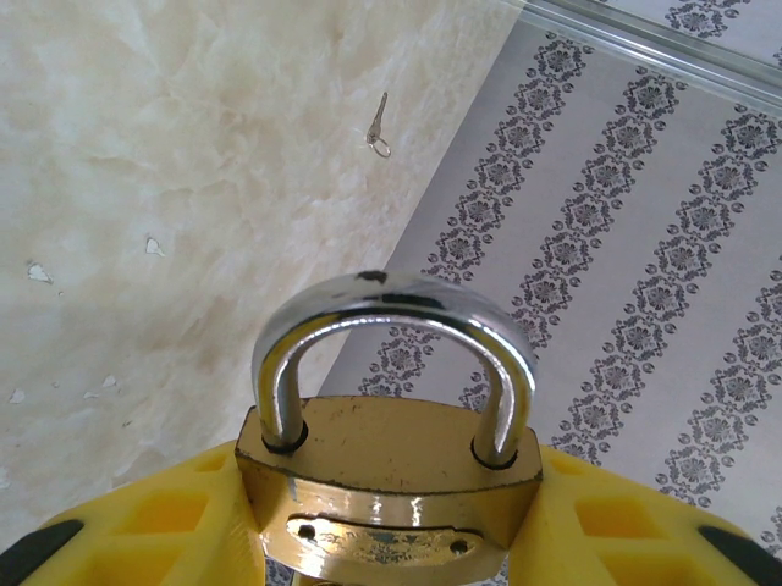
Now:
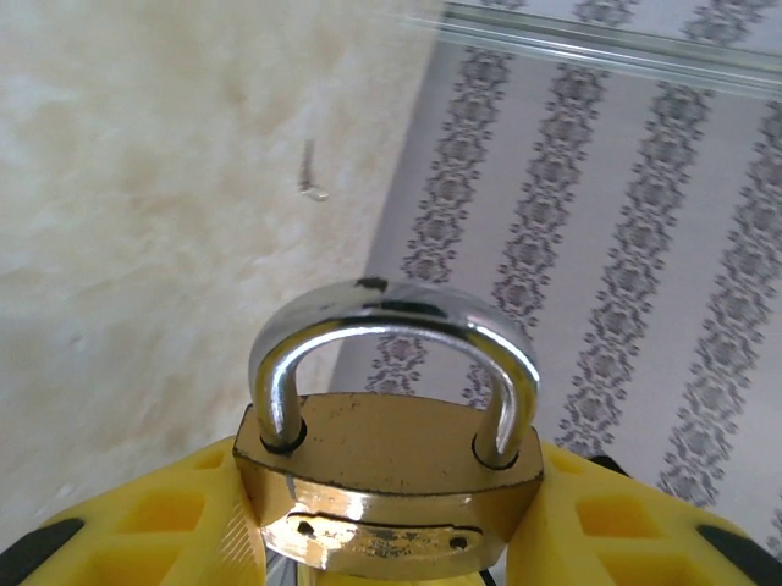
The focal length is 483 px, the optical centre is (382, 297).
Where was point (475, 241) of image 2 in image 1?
[515, 230]
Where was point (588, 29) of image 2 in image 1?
[674, 36]
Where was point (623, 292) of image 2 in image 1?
[651, 309]
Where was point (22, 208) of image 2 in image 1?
[135, 96]
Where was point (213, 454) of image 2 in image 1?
on the gripper
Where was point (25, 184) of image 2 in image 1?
[142, 74]
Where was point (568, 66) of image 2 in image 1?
[646, 71]
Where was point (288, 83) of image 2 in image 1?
[382, 30]
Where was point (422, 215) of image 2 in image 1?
[467, 194]
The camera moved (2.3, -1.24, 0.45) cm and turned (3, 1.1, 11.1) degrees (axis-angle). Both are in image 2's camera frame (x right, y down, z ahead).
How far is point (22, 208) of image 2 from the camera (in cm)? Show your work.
In image 1: (135, 96)
Lens distortion: small
With the camera's turn undone = (135, 96) rotated by (-3, -1.1, -11.1) degrees = (96, 174)
Shift in x = 96 - 22 = 74 px
Pixels from centre = 96 - 382 = -286 px
Depth = (focal length · move right - pixels from centre · move ahead) / shift = (483 · 2.3 - (-286) · 0.45) / 74 = (1110.9 - (-128.7)) / 74 = 1239.6 / 74 = 16.8 cm
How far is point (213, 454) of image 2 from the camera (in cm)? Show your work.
In image 1: it moves with the camera, so can't triangulate
Depth by eye ≈ 8.5 cm
